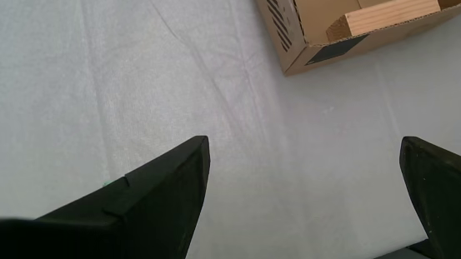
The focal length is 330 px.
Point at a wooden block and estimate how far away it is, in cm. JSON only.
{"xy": [362, 22], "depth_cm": 34.1}
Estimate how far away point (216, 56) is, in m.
0.361
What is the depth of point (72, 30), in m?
0.335
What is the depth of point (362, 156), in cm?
36.9
